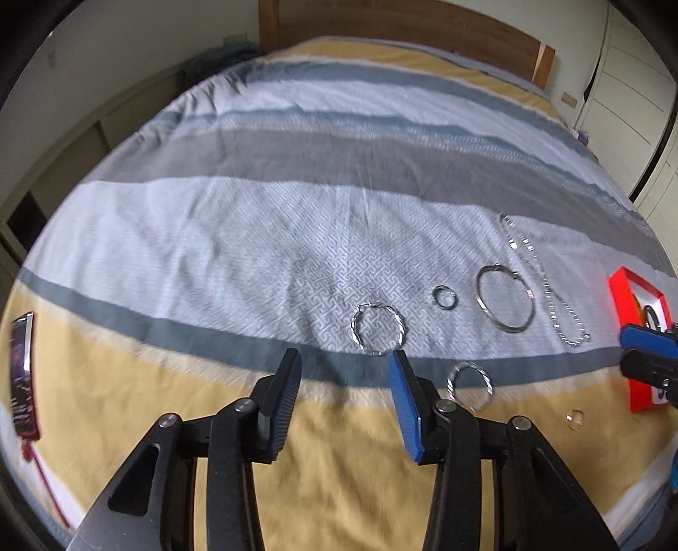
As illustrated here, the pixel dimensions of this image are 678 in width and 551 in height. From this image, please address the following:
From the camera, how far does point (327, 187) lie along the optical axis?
0.27 m

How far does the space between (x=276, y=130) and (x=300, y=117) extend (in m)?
0.07

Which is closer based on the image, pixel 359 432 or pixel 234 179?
pixel 359 432

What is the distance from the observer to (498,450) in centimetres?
5.8

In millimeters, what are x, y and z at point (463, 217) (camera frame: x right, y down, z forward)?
(132, -79, 260)

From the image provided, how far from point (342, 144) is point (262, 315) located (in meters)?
0.28

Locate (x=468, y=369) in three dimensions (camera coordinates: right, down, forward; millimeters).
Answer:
(94, 61, 174)

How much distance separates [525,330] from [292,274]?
0.21 meters

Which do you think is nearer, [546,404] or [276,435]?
[276,435]

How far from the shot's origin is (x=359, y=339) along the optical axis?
0.593ft

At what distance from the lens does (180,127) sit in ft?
1.23

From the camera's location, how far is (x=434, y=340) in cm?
18.5

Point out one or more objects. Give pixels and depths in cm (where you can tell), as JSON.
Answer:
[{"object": "twisted hoop", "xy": [377, 329]}, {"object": "bed", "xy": [297, 212], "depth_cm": 24.3}]

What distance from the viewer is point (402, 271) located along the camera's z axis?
0.21 metres

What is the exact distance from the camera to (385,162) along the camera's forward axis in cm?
31.4

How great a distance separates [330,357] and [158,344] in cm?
13.0

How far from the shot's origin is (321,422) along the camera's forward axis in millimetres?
146

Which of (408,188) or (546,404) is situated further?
(408,188)
